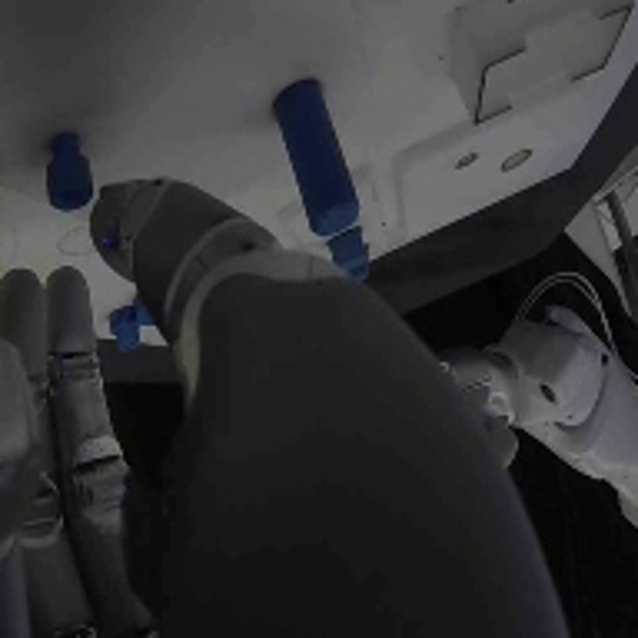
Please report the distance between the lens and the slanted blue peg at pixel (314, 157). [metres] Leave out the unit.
0.130
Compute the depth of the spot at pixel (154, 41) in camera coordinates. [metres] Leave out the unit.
0.094
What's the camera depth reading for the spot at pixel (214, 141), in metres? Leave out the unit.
0.140
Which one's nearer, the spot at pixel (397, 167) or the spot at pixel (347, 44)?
spot at pixel (347, 44)
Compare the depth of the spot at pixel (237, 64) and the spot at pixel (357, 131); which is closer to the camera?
spot at pixel (237, 64)
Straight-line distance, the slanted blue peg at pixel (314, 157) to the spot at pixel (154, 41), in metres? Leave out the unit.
0.052
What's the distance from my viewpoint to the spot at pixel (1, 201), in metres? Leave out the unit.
0.127
